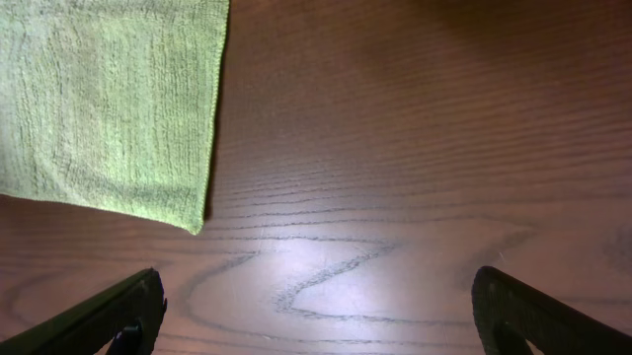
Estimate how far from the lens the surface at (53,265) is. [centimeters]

The surface at (53,265) sits about 30.1 cm away.

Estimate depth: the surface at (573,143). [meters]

About 0.189 m from the camera.

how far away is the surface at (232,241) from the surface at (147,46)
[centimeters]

Straight line: 15.9 cm.

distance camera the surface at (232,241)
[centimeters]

About 25.3 cm.

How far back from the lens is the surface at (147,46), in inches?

Its depth is about 9.2 in.

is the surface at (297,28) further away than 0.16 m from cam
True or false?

true

